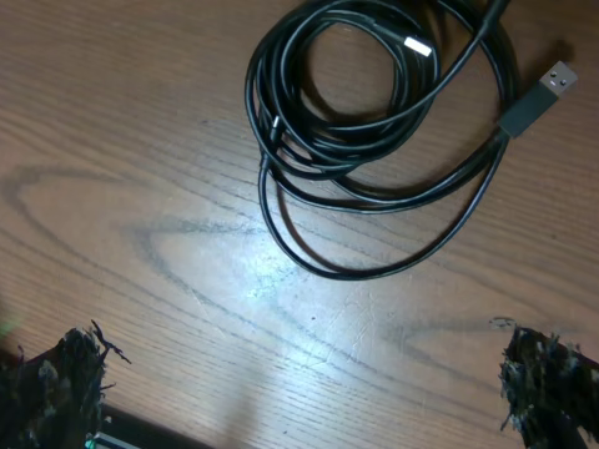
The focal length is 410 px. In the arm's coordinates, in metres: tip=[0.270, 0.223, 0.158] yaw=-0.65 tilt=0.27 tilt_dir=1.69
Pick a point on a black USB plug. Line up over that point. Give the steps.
Black USB plug: pixel (559, 79)
Where the gripper would land: (345, 217)
Error right in the image: about 0.103 m
Error up in the image: about 0.079 m
Image right, in the arm's axes = (cos(yaw), sin(yaw)) = (cos(-0.65), sin(-0.65)) = (0.796, -0.605)
Image up, in the arm's axes = (-sin(yaw), cos(yaw)) = (0.605, 0.796)
Move = error right * image right + error up * image up = 0.103 * (0.796, -0.605) + 0.079 * (0.605, 0.796) = (0.130, 0.001) m
Target = tip + move = (0.270, 0.223) + (0.130, 0.001) = (0.400, 0.224) m
Distance to move = sqrt(0.130^2 + 0.001^2) = 0.130 m
Lined up before the move (within 0.02 m)? 0.130 >= 0.02, so no
